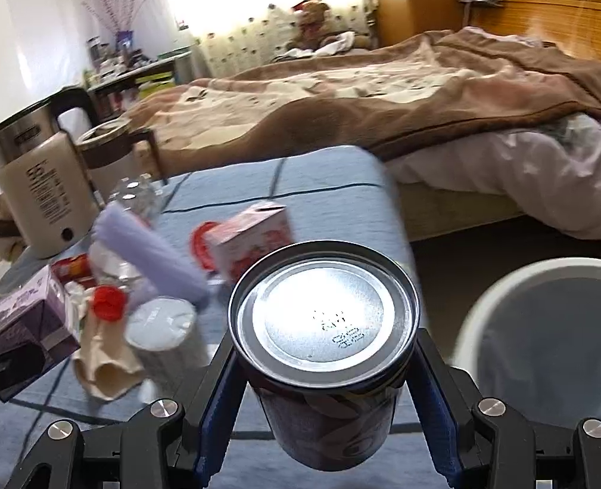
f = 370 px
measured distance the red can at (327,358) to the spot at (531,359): 30.0 cm
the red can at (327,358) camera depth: 8.7 cm
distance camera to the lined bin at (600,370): 24.8 cm
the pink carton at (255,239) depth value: 31.2 cm
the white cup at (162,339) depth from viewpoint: 20.7 cm
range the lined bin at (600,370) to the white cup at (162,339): 37.5 cm
